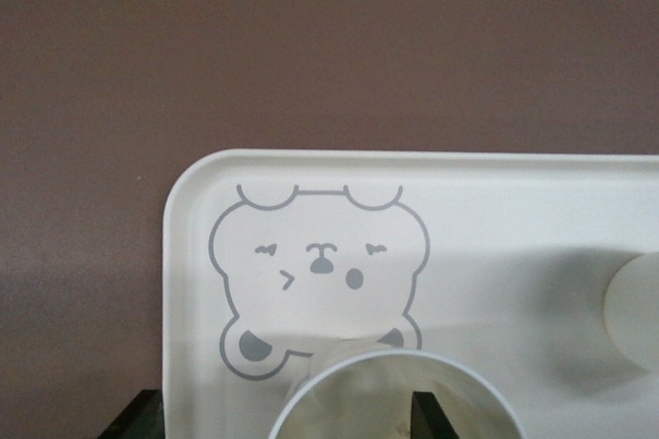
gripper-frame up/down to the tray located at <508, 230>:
Up by 7.0 cm
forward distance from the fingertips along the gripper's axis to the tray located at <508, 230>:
4.8 cm
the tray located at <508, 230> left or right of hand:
Right
